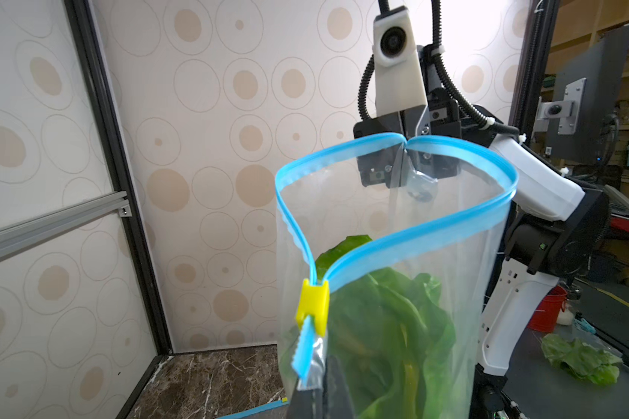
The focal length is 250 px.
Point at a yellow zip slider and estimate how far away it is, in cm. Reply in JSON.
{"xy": [313, 305], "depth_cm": 9.9}
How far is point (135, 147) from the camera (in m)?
0.62
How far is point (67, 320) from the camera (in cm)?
48.5
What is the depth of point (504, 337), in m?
0.43
